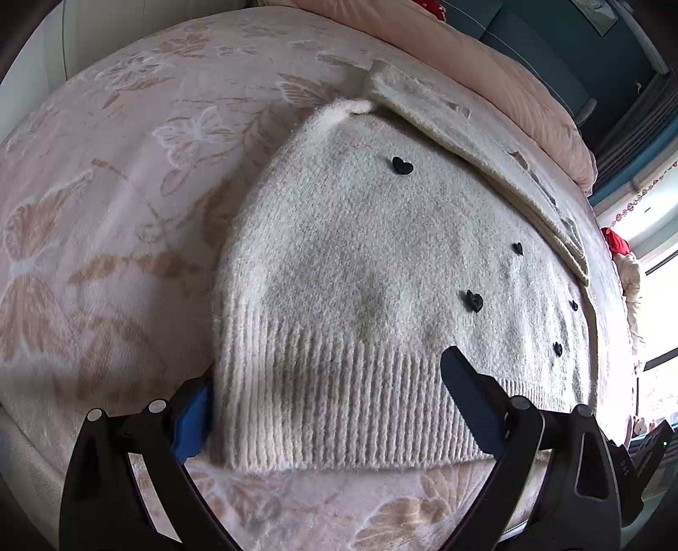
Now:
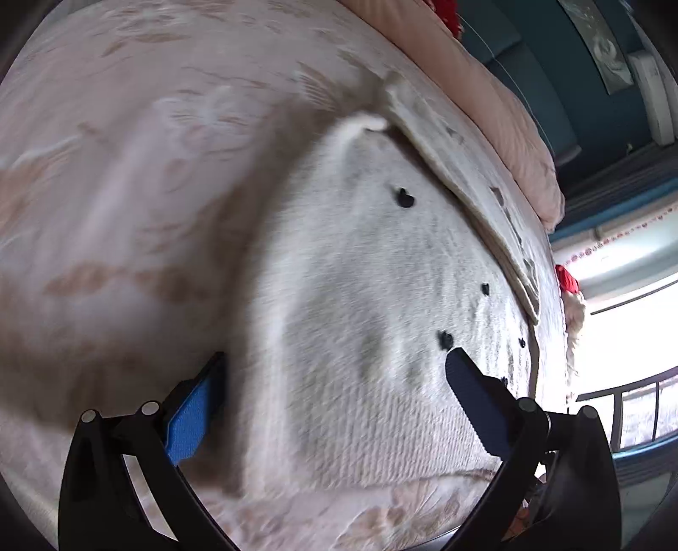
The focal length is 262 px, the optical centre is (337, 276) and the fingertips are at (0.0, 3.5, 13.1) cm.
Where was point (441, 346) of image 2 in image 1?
[468, 308]
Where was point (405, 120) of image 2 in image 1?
[391, 97]
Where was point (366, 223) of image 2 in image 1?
[357, 191]
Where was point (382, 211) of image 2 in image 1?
[376, 179]
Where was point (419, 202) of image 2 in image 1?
[420, 169]
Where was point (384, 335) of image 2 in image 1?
[388, 293]
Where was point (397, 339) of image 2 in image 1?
[406, 299]
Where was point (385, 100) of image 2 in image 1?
[369, 86]
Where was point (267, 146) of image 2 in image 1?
[252, 145]
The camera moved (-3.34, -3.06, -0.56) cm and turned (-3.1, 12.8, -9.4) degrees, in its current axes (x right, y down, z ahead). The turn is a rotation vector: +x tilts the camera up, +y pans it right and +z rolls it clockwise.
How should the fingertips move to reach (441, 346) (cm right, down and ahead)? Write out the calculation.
Same point in image 1: (468, 308)
Lens distortion: small
Without the rotation = (468, 308) rotated by (3.1, -12.8, 9.4) degrees = (396, 306)
Disparity in x = 396 - 441 = -45 px
Pixels from centre = 396 - 337 = 59 px
Depth = (focal length · move right - pixels from centre · move ahead) / disparity = (262 · (-3.34) - 59 · (-0.56)) / (-45) = (-875.08 - (-33.04)) / (-45) = -842.04 / (-45) = 18.7 cm
Right of the camera ≈ 8.1 cm
Down from the camera ≈ 5.5 cm
Offset = (right, down, depth) - fingertips = (8.1, 5.5, 18.7) - (0.0, 3.5, 13.1) = (8.1, 2.0, 5.6) cm
Is that point where the fingertips would close? no
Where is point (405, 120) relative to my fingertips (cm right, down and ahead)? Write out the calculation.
Same point in image 1: (391, 97)
Lens distortion: too large to triangulate
Depth by eye ≈ 23.5 cm
Right of the camera ≈ 7.2 cm
Down from the camera ≈ -16.6 cm
Offset = (right, down, depth) - fingertips = (7.2, -16.6, 23.5) - (0.0, 3.5, 13.1) = (7.2, -20.1, 10.4) cm
Is that point where the fingertips would close? no
